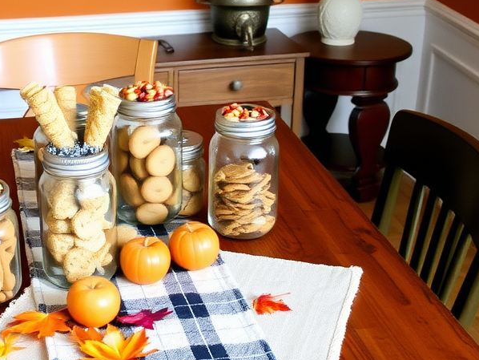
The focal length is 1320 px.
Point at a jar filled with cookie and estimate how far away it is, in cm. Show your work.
Location: (147, 153)
Edge pixels: (147, 82), (147, 224)
Size in the image = 224 - 82 = 142 px
Real size: about 24.7 cm
Depth = focal length * real size / size in the image = 1320 * 24.7 / 142 = 229.6 cm
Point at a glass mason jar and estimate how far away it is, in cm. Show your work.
Location: (77, 216)
Edge pixels: (77, 157), (78, 280)
Size in the image = sqrt((78 - 77)^2 + (280 - 157)^2) = 123 px
Real size: about 20.2 cm
Depth = focal length * real size / size in the image = 1320 * 20.2 / 123 = 216.8 cm
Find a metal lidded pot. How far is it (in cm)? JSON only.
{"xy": [240, 9], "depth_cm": 373.7}
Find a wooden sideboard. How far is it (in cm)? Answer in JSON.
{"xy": [178, 71], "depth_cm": 366.8}
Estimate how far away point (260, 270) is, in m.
2.262
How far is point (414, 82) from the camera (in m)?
4.124
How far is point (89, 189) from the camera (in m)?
2.161
